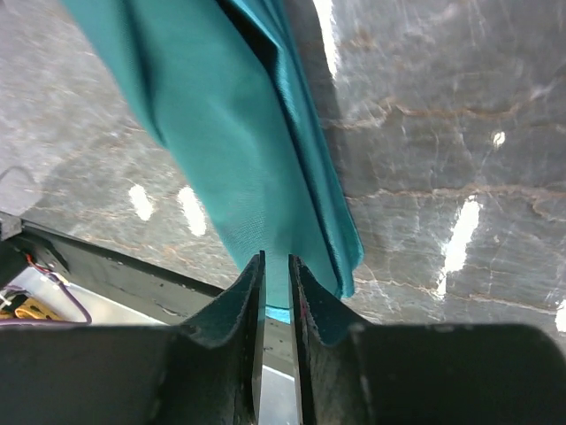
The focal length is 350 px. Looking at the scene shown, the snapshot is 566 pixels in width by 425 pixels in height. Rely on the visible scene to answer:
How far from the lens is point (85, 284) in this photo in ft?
1.62

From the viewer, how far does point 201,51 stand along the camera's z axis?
5.16 inches

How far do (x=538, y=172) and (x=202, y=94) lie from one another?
13.2 centimetres

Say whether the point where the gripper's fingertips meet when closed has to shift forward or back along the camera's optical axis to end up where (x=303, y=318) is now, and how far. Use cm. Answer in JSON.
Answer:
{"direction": "back", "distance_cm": 6.5}

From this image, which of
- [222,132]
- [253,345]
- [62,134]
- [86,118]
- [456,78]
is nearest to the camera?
[253,345]

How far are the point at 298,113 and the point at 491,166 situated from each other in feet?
0.25

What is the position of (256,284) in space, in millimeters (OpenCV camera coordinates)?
(-8, 22, 108)

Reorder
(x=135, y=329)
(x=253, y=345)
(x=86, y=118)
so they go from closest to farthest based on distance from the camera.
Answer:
(x=135, y=329) → (x=253, y=345) → (x=86, y=118)

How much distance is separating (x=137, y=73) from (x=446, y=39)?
0.12m

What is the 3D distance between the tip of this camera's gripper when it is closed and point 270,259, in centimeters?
1.4

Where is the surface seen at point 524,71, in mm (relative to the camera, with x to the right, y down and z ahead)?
(76, -44, 106)

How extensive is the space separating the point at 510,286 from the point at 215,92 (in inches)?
6.46

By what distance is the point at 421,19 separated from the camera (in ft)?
0.36

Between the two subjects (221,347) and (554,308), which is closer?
(221,347)

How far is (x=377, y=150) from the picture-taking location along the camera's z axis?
0.15m

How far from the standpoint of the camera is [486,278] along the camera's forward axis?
6.67 inches

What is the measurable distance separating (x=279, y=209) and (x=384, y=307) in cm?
11.5

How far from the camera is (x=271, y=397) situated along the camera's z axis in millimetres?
491

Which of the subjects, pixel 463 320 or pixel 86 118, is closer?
pixel 463 320

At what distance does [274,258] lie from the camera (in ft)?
0.53

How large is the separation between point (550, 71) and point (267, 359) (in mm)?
355

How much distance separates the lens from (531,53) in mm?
102

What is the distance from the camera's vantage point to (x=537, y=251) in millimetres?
147

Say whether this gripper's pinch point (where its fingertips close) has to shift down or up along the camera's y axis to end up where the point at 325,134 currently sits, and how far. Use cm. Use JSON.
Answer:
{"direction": "up", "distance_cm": 5.6}

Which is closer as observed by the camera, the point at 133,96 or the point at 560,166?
the point at 560,166

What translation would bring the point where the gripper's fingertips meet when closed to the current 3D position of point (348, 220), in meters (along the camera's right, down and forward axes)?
(0.036, -0.017, 0.026)

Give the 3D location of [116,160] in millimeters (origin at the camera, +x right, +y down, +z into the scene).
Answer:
(-116, -37, 242)
